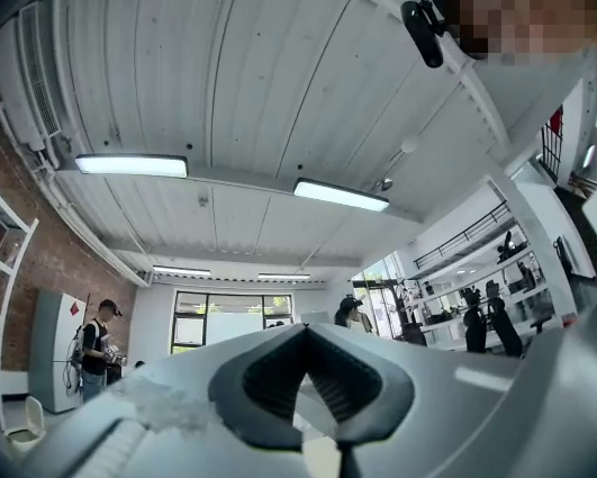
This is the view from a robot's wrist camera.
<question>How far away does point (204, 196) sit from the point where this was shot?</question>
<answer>6.0ft or so.</answer>
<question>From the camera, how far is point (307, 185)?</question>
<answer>Roughly 4.7ft from the viewpoint.</answer>
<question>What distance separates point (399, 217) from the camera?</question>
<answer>I'd estimate 7.5ft.</answer>
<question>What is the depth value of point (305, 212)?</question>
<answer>The depth is 7.5ft.</answer>
